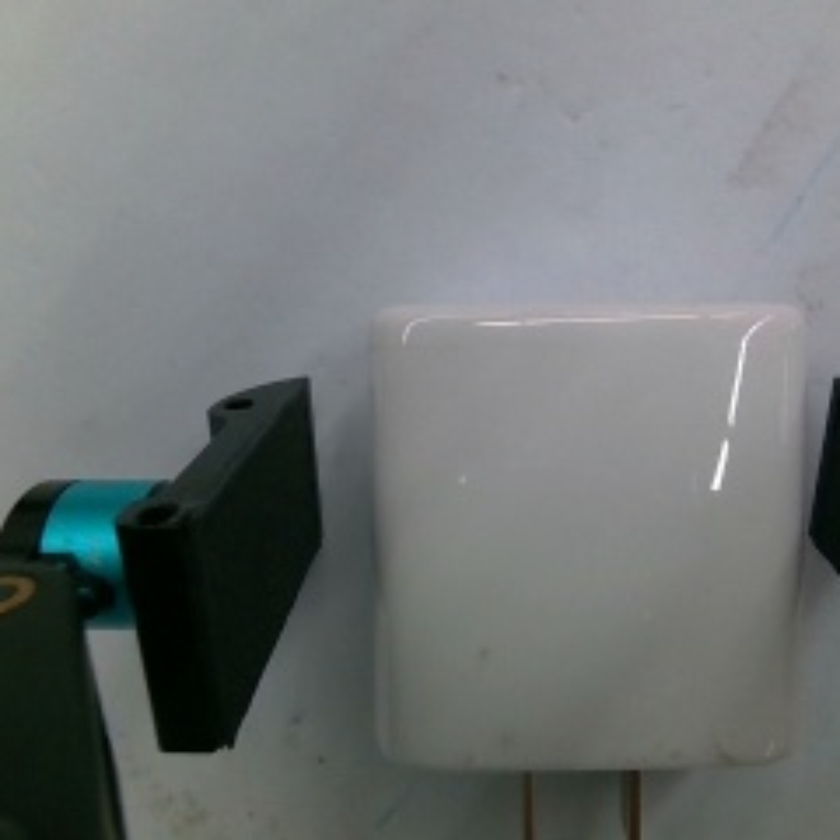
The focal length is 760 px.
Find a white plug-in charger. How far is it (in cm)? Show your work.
Position in the image: (589, 428)
Edge pixels: (589, 309), (589, 768)
Apparent span = 768 - 309 = 459 px
Actual span ≈ 4.8 cm
Distance from the camera = focal length * actual span / apparent span = 760 * 4.8 / 459 = 7.9 cm
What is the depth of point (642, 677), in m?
0.079
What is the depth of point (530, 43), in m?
0.100
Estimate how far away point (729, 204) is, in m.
0.102
